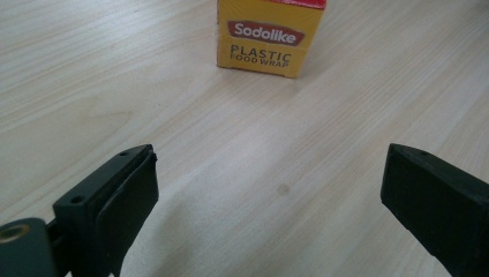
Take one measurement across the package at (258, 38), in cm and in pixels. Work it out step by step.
True span ~ 5.1 cm
Edges: (218, 38), (311, 38)
Span in the image = 311 - 218 = 93 px
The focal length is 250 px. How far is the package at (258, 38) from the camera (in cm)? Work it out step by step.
Depth = focal length * true span / span in the image = 250 * 5.1 / 93 = 13.7 cm
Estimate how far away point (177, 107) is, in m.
0.147
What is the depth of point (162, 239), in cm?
11.6
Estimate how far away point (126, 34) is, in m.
0.168
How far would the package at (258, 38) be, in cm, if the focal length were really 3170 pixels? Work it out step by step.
Depth = focal length * true span / span in the image = 3170 * 5.1 / 93 = 173.8 cm
